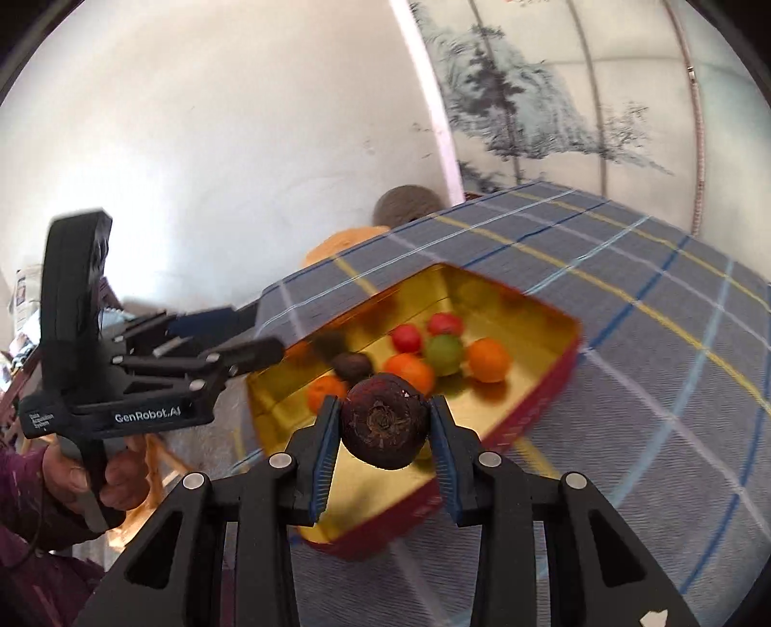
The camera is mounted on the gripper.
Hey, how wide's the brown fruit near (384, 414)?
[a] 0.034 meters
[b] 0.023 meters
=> [a] 0.034 meters
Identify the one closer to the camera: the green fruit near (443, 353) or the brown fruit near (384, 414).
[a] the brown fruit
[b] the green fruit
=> [a] the brown fruit
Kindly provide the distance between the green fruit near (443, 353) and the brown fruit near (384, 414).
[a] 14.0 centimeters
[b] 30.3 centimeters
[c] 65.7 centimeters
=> [a] 14.0 centimeters
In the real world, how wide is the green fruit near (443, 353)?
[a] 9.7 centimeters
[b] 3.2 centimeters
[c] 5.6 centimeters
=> [b] 3.2 centimeters
